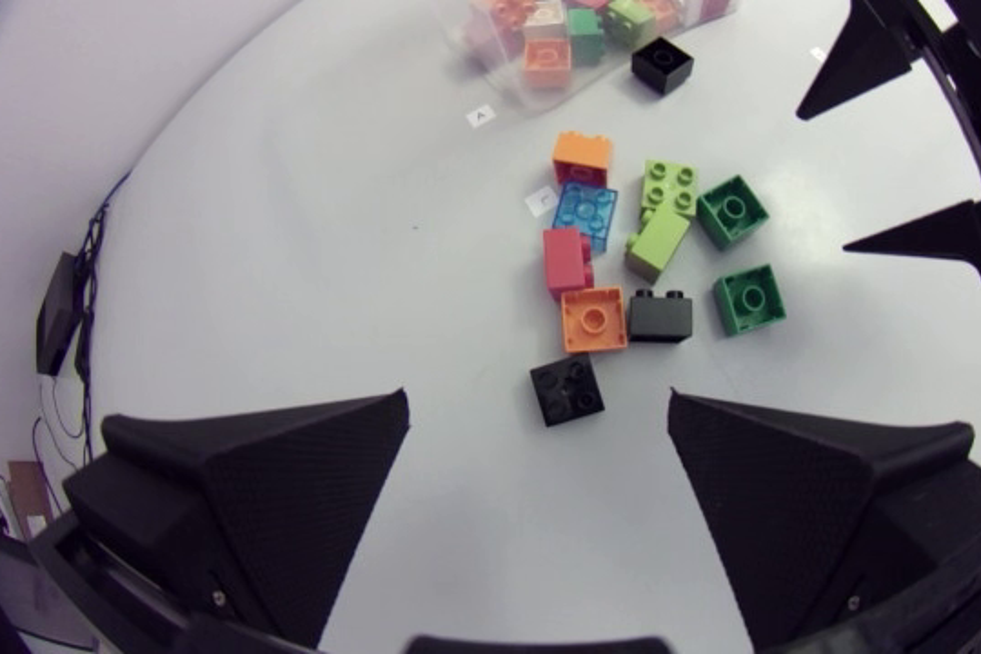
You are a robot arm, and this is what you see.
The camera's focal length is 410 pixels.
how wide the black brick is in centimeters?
About 3.1 centimeters

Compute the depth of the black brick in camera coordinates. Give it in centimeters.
About 20.4 centimeters

